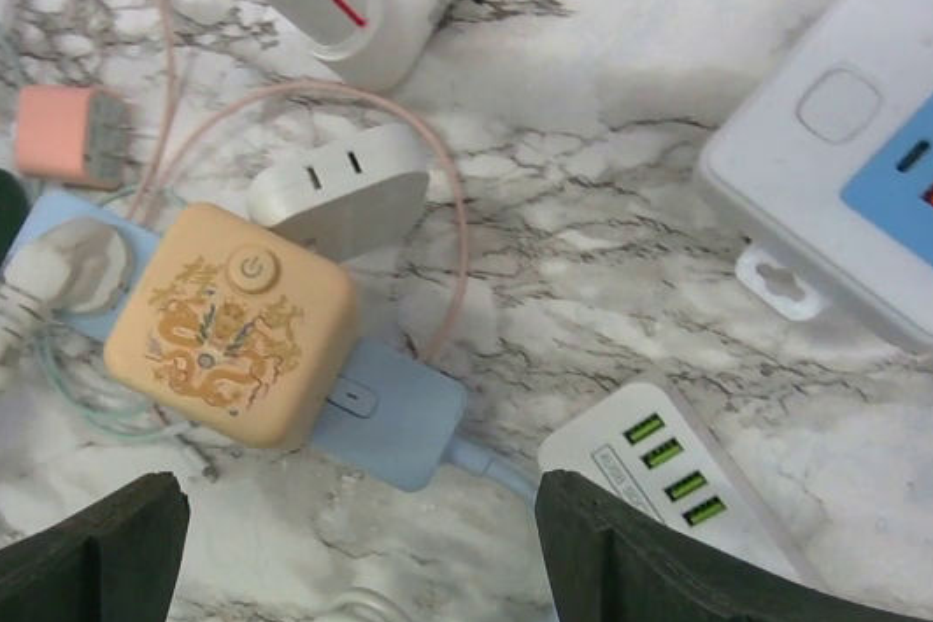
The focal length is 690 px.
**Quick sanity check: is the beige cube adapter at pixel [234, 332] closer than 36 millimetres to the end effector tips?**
no

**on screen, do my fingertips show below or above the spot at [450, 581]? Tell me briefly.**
The fingertips appear above the spot at [450, 581] in the camera image.

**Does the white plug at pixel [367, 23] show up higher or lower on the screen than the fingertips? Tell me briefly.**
The white plug at pixel [367, 23] is higher in the image.

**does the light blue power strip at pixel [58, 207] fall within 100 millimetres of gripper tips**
no

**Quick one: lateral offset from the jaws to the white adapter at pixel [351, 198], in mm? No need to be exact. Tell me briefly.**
Looks like 4 millimetres left.

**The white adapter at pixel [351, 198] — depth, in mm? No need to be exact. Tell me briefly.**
That's 196 millimetres.

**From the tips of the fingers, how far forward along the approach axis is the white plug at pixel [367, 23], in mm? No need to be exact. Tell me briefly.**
That'd be 160 millimetres.

